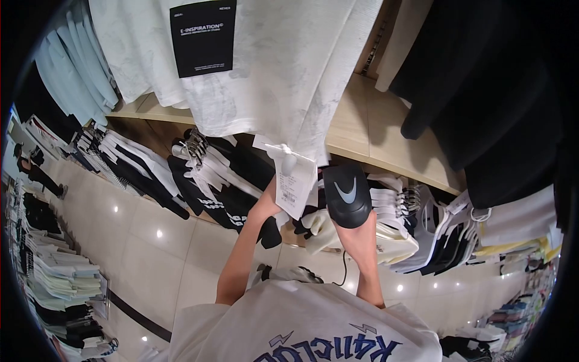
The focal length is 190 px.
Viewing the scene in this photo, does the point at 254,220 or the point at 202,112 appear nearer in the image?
the point at 202,112

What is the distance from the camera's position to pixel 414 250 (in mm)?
589

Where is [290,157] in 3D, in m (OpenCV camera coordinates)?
(0.004, -0.029, 0.182)

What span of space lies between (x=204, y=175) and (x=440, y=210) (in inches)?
39.07

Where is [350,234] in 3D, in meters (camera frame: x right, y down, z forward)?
(0.106, 0.080, 0.290)

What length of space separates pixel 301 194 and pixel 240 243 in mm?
189

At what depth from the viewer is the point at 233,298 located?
34.3cm

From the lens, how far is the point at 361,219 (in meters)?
0.266

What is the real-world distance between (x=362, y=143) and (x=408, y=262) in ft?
2.640

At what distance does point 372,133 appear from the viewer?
1.180 feet

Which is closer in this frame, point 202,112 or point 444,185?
point 202,112

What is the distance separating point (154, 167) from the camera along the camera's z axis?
68.4 centimetres

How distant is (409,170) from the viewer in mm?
340

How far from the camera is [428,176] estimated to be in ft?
1.116

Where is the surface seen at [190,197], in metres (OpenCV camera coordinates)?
(-0.431, 0.052, 0.750)

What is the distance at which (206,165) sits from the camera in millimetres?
501

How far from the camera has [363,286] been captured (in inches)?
12.81

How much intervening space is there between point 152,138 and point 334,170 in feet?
4.020

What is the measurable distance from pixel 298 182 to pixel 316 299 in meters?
0.242

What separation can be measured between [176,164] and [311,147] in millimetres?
641
